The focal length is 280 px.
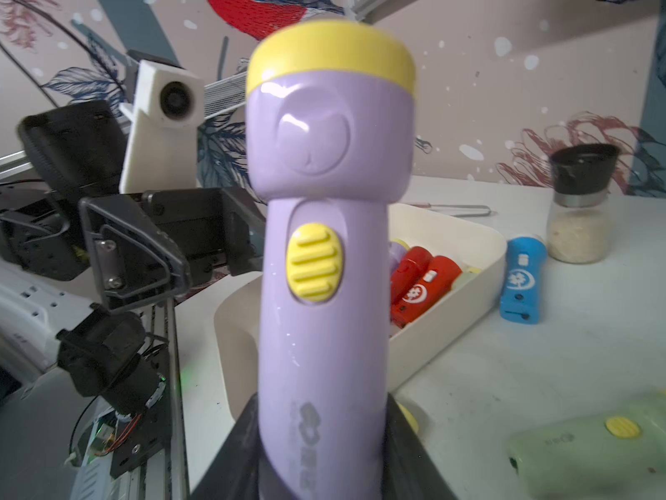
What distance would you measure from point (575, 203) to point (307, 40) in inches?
16.16

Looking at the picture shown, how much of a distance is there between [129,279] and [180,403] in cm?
32.7

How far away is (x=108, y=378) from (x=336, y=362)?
1.389 feet

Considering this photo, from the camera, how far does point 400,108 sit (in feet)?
0.216

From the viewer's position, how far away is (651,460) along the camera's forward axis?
0.194m

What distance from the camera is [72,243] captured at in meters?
0.235

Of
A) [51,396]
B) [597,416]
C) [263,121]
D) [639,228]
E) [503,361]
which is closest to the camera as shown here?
[263,121]

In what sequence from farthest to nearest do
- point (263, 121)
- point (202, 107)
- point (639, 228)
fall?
point (639, 228)
point (202, 107)
point (263, 121)

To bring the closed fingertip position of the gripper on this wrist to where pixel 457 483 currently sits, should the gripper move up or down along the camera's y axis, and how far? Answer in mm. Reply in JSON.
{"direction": "down", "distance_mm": 129}

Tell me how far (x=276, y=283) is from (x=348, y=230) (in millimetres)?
23

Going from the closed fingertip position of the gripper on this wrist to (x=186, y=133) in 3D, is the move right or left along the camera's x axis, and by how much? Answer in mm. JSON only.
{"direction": "left", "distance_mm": 99}

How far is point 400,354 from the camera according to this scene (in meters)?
0.288

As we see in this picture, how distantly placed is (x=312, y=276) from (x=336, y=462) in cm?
4.4

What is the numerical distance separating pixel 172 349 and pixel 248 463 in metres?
0.530

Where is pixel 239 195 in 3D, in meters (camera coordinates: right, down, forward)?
(-0.071, -0.039, 0.211)

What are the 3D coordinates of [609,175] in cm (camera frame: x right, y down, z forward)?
(30.5, -7.7, 32.3)

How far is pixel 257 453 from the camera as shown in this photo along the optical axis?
0.249ft

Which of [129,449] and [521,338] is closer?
[521,338]

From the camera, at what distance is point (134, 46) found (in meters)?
0.542

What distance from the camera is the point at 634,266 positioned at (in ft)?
1.148

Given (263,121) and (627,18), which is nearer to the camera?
(263,121)

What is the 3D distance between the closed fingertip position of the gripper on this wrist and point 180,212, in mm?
159

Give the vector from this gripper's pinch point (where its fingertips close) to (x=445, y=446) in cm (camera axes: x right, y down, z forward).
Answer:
(10.5, 11.6, 16.5)

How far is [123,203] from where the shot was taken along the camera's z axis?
0.156 meters

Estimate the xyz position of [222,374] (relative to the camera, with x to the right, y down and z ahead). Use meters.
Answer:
(-0.121, 0.127, 0.304)

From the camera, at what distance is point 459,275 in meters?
0.373

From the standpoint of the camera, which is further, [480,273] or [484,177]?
[484,177]
